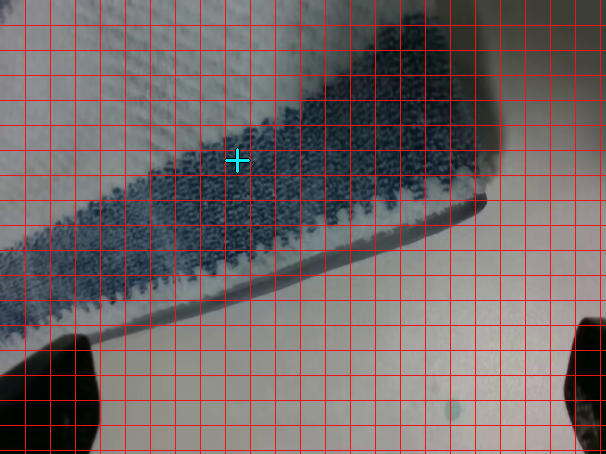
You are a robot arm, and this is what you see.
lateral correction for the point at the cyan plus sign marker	left
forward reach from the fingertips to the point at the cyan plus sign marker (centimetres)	11
